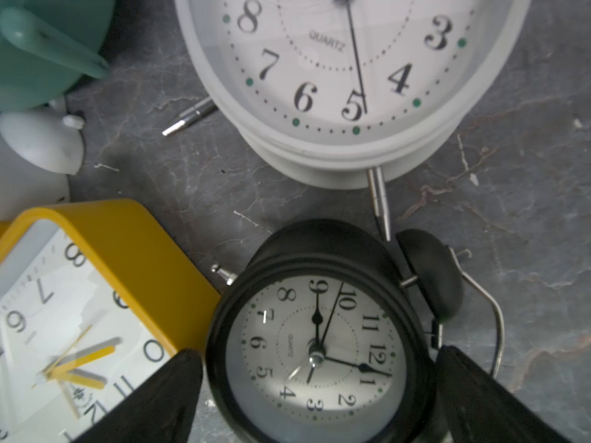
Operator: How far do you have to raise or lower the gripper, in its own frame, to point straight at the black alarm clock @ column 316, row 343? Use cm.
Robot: up 0.6
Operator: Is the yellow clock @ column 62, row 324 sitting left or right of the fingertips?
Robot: left
